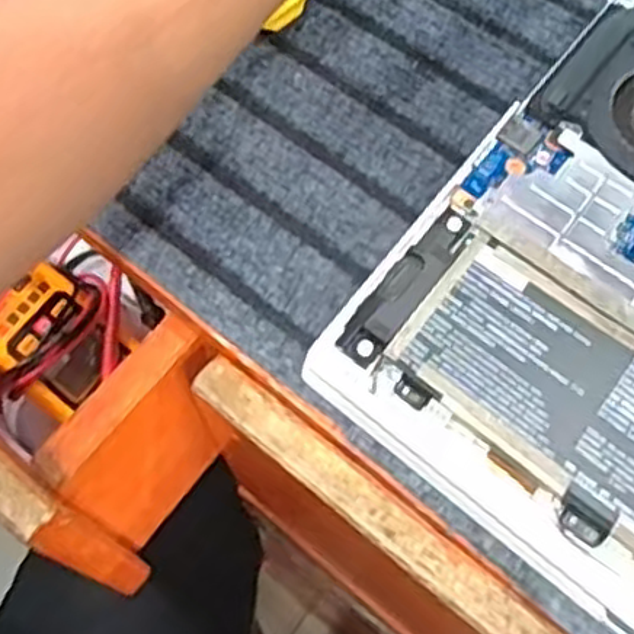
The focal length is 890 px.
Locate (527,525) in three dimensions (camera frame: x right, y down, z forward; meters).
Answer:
(0.073, 0.070, 0.324)

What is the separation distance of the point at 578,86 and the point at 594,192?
0.168 feet

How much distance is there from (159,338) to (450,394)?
129 mm

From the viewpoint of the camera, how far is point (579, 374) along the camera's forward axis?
1.080 feet

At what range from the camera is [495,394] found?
0.328 metres

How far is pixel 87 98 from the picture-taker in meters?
0.272

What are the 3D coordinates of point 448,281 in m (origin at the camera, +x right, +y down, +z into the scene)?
(0.051, -0.015, 0.343)

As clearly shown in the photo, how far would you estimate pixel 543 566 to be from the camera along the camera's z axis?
32.3 centimetres

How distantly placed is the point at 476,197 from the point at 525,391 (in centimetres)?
8.1

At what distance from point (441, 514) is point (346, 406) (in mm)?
51

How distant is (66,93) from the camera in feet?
0.879

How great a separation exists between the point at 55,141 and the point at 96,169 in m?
0.023

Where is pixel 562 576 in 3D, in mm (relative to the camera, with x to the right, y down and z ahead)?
(84, 86, 320)

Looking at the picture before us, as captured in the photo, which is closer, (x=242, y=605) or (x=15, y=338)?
(x=15, y=338)

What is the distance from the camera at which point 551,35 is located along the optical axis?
410 millimetres

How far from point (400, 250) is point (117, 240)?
0.120 m

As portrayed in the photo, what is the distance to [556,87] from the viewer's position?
1.214 feet

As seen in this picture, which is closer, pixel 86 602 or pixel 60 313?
pixel 60 313

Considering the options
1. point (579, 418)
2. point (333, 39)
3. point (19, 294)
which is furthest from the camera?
point (19, 294)

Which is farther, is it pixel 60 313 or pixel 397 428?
pixel 60 313

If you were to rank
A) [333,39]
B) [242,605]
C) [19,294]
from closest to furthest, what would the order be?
1. [333,39]
2. [19,294]
3. [242,605]

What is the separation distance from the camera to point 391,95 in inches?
15.73

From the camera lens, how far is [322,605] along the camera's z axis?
3.445ft
